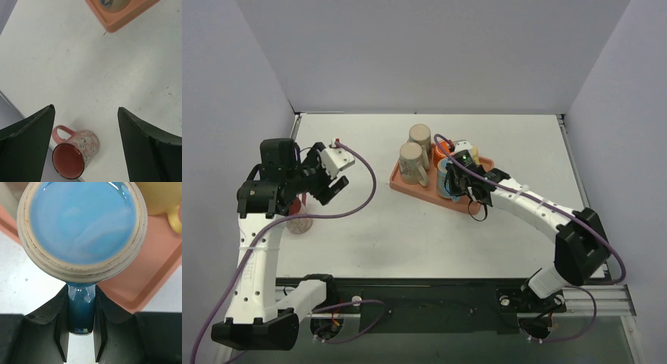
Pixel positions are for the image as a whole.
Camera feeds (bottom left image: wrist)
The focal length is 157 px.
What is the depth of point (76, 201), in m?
0.10
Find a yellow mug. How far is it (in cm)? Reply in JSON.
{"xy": [169, 196], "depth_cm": 16.4}
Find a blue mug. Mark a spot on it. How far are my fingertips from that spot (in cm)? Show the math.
Where the fingertips would meet: at (81, 287), depth ~ 14.9 cm
Blue mug: at (81, 220), depth ~ 9.9 cm
Ahead = object depth - fingertip depth = 9.9 - 14.9 = -5.0 cm
Right of the fingertips ~ 0.1 cm
Down from the fingertips ~ -4.9 cm
Distance = sqrt(ahead**2 + right**2 + down**2) = sqrt((-5.0)**2 + 0.1**2 + (-4.9)**2) = 7.0 cm
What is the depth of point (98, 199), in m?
0.10
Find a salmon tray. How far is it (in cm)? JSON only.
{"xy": [165, 265], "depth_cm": 23.2}
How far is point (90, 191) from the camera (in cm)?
10.2
